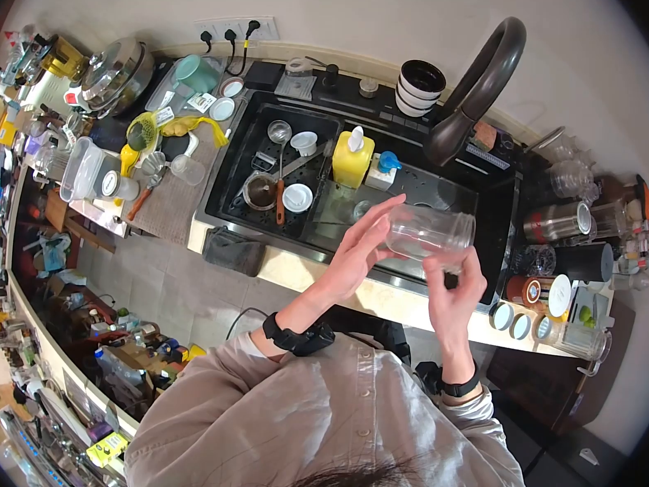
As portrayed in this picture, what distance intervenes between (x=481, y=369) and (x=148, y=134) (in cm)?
166.8

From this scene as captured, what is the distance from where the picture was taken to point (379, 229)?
11.03 inches

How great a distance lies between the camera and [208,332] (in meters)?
1.270

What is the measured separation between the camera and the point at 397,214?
1.046 feet

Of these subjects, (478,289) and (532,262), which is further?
(532,262)

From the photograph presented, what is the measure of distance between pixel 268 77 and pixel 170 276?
1271 millimetres

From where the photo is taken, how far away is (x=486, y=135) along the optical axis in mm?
457

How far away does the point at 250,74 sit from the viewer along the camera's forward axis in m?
0.504

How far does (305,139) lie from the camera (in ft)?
2.030

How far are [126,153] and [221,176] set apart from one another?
28.1 cm

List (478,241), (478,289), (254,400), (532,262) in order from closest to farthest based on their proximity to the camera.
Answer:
(254,400), (478,289), (532,262), (478,241)

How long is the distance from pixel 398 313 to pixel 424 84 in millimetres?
494

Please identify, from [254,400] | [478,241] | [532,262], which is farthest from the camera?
[478,241]

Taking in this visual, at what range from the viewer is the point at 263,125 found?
619 millimetres

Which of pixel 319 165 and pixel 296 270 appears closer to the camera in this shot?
pixel 296 270

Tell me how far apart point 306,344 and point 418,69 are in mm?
550

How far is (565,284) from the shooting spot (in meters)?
0.402

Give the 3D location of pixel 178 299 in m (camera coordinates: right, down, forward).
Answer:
(-0.824, 0.329, 1.245)

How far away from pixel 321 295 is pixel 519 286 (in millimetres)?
532

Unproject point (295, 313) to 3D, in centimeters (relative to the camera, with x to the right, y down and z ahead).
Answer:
(-3.7, 9.1, 31.6)

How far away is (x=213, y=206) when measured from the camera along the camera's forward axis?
559 millimetres

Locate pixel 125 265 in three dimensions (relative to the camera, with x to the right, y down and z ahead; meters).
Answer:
(-1.341, 0.160, 1.320)

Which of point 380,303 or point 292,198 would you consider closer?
point 380,303
